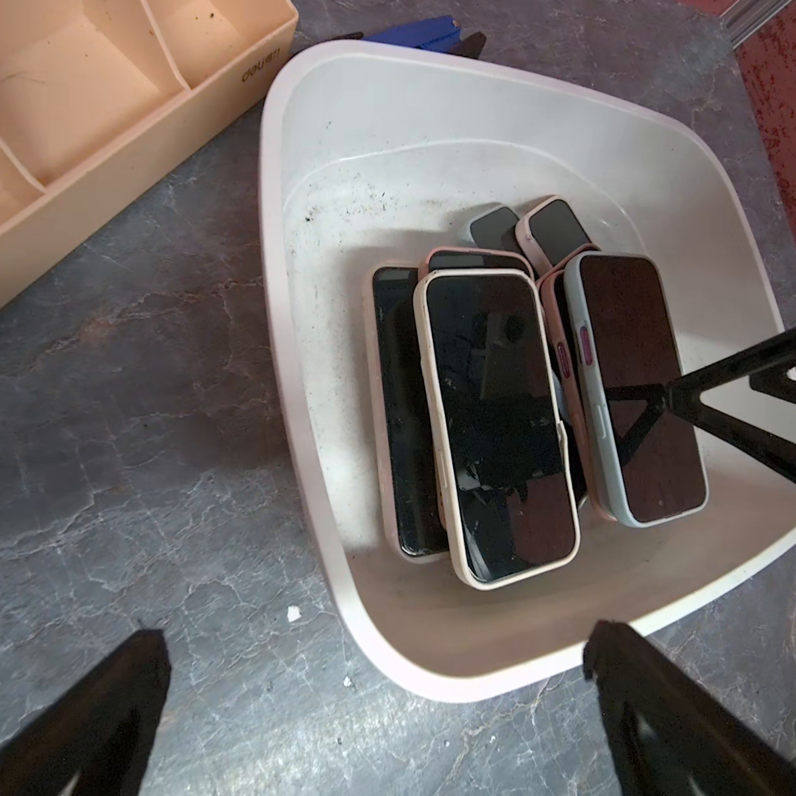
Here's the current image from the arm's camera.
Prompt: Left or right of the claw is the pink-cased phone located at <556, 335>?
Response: I'd say right.

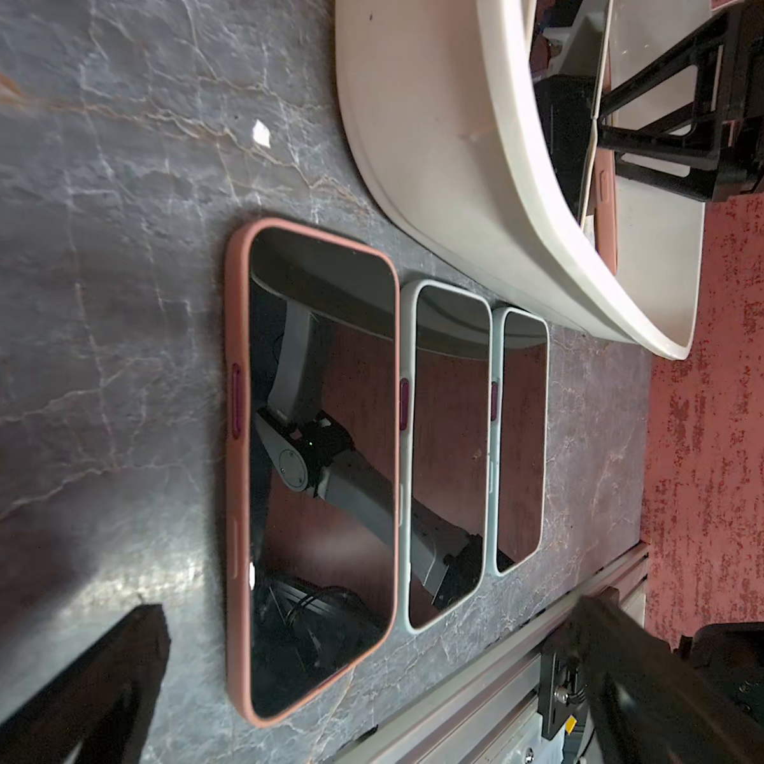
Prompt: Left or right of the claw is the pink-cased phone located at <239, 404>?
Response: I'd say left.

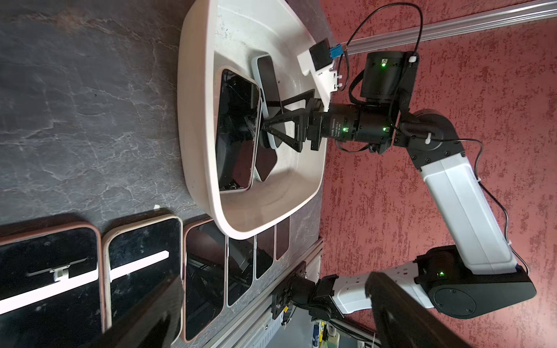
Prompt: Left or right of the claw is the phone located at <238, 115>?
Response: I'd say left.

